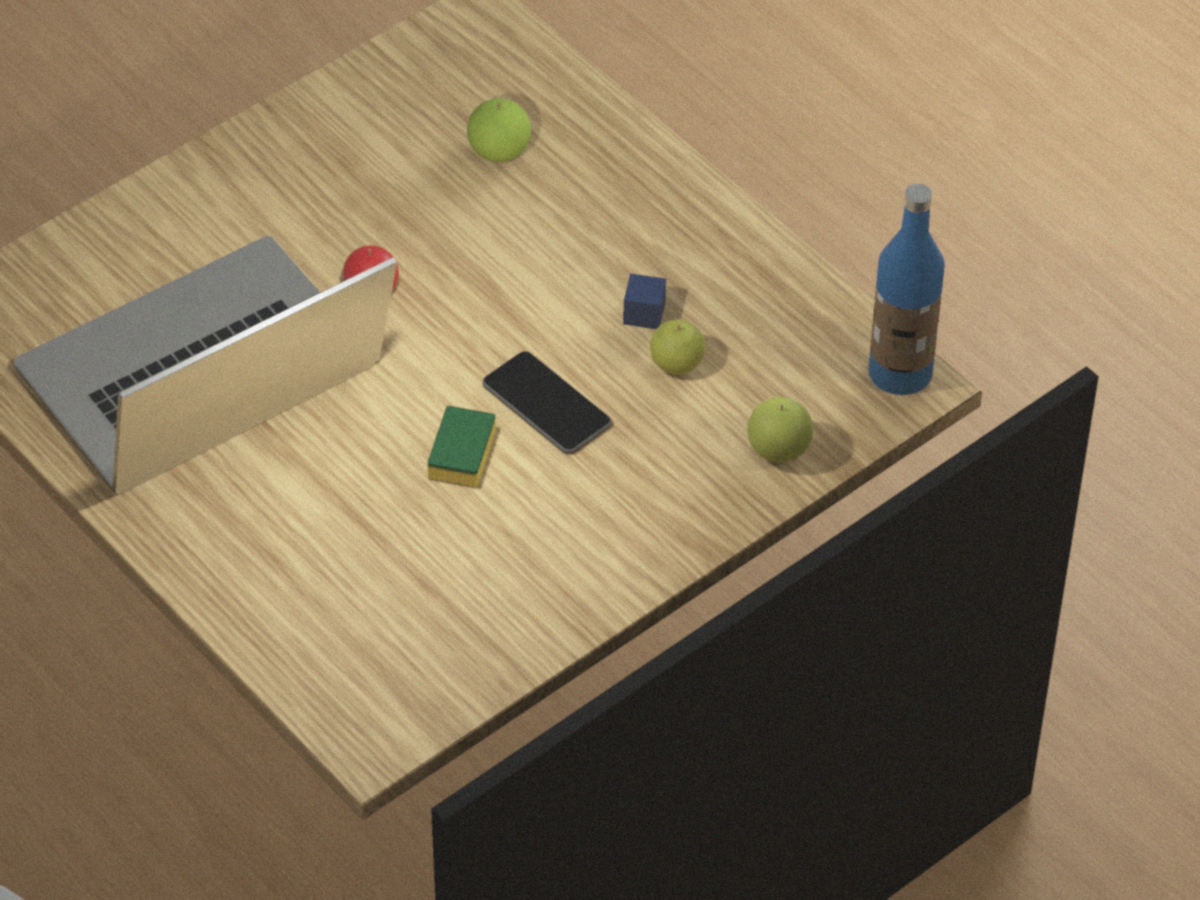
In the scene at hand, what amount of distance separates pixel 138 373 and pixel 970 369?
4.553 ft

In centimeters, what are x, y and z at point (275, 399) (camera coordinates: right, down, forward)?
(-37.3, -5.8, 447.0)

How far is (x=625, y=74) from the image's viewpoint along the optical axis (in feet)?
19.026

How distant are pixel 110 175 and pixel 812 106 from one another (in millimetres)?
1038

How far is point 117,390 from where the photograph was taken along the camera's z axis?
451.1 cm

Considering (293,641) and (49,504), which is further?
(49,504)

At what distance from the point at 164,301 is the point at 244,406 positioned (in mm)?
237

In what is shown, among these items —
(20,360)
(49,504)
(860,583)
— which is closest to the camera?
(860,583)

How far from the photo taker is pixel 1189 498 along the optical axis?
17.335 ft

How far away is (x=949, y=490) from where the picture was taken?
168.04 inches

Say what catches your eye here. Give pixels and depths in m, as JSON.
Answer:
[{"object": "sponge", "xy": [461, 446], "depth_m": 4.440}, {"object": "bottle", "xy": [907, 301], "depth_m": 4.409}]

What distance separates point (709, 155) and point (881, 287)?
1306 millimetres

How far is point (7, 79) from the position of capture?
5782 mm

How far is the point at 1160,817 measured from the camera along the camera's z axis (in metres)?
4.947

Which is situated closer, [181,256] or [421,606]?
[421,606]

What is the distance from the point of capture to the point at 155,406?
4295 mm

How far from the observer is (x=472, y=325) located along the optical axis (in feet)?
15.085

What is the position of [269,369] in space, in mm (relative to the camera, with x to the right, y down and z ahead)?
(-373, -91, 4393)
